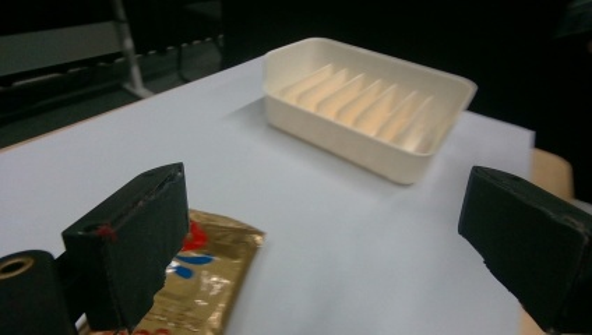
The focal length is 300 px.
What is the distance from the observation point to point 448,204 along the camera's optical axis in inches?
12.92

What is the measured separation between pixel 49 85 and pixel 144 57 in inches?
26.70

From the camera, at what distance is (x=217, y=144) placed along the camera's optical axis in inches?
14.78

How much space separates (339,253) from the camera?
0.873ft

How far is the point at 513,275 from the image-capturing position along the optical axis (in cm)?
6.7

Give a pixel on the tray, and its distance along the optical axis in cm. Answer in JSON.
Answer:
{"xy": [362, 105], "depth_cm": 37.8}

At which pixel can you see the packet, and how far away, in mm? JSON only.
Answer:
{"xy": [207, 268], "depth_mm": 217}

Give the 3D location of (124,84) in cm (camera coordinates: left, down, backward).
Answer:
(103.1, -50.2, -181.4)

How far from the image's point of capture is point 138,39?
2193mm

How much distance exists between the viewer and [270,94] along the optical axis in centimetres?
38.2

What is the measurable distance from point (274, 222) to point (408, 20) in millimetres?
833

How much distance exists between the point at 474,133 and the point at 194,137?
405 millimetres

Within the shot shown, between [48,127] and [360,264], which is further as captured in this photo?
[48,127]

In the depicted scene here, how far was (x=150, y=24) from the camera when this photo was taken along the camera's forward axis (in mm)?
2195

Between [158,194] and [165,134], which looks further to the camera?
[165,134]

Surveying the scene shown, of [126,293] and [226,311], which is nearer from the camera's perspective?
[126,293]

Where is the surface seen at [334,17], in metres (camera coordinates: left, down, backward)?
(-0.135, -0.531, -1.066)

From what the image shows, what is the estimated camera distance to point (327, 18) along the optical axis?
1.09 metres
